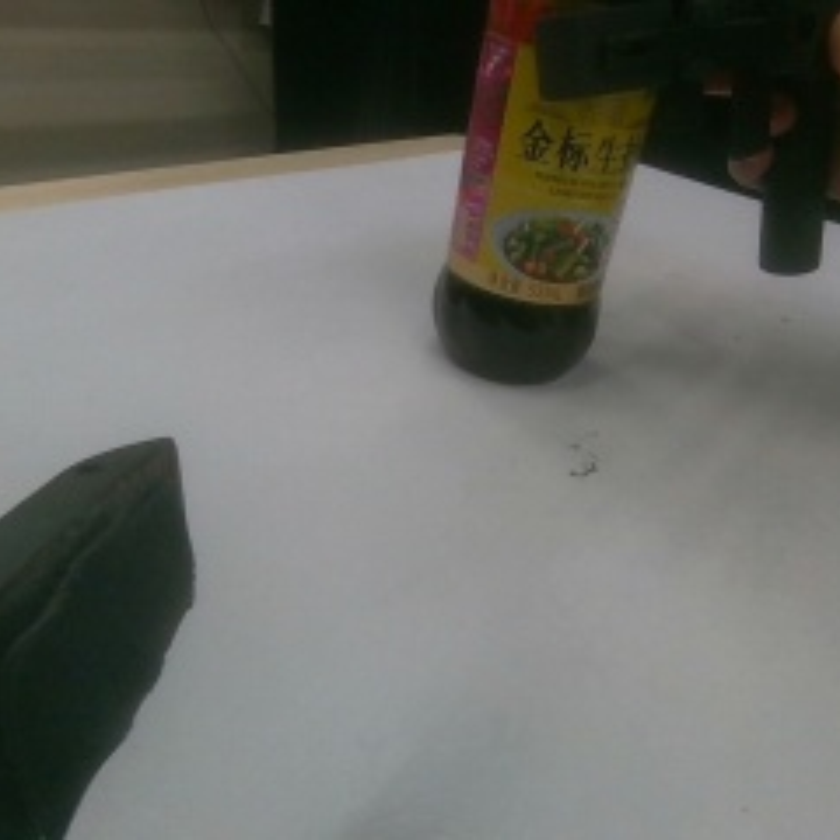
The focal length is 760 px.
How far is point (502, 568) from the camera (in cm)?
20.6
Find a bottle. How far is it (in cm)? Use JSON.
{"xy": [547, 148], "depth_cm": 24.0}
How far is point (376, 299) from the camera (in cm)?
34.1
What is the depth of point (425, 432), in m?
0.257
